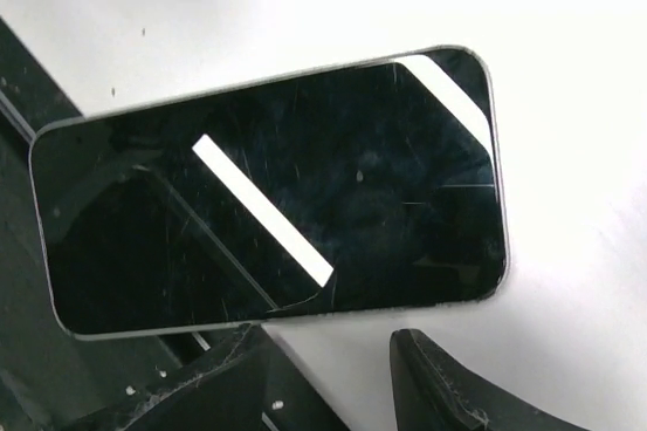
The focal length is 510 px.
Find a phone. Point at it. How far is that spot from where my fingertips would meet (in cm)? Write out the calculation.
Where the fingertips would meet: pixel (329, 341), depth ≈ 14.9 cm
Phone: pixel (284, 198), depth ≈ 15.3 cm
Forward = object depth − fingertip depth = 15.3 − 14.9 = 0.4 cm
Right of the fingertips ≈ -1.4 cm
Down from the fingertips ≈ -4.3 cm
Total distance = √(forward² + right² + down²) = √(0.4² + (-1.4)² + (-4.3)²) = 4.5 cm
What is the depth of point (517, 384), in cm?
14.6
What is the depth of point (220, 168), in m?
0.158
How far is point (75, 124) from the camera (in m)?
0.172
